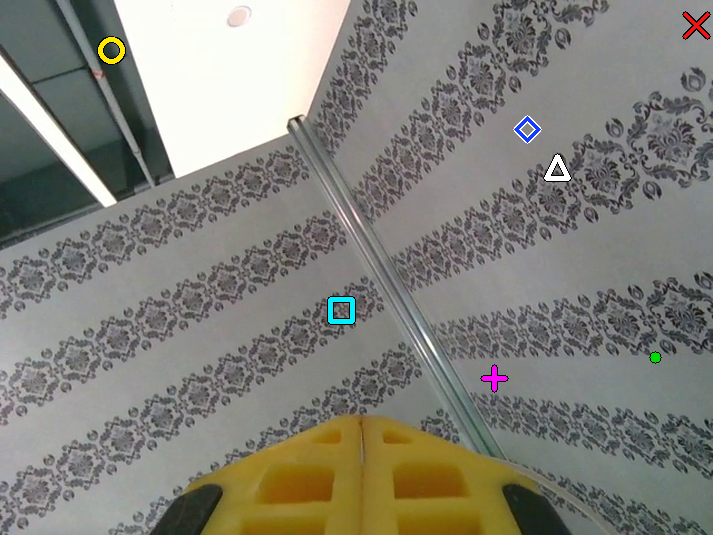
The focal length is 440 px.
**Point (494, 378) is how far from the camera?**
Around 26.2 inches.

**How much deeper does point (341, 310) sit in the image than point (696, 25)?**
I'd say 19.5 inches.

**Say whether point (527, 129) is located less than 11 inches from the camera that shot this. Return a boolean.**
False

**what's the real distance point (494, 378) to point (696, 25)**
Just about 20.0 inches.

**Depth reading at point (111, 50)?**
The depth is 113.6 inches.

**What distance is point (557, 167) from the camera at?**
15.5 inches from the camera.

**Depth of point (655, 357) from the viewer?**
Approximately 15.7 inches.

